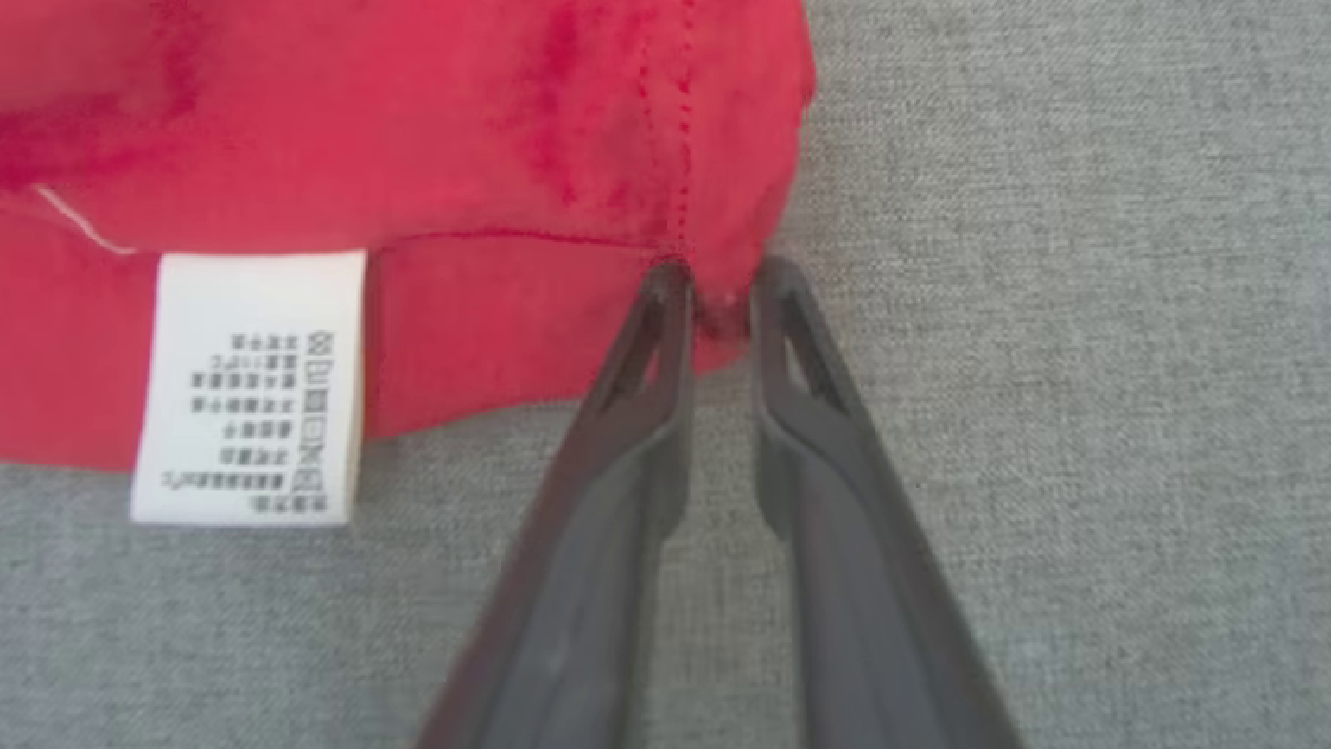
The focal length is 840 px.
Could you tell me the width of the white care label (inches)?
1 inch.
Estimate the distance between the camera and the red hem. Report lengths in inches.
4 inches.
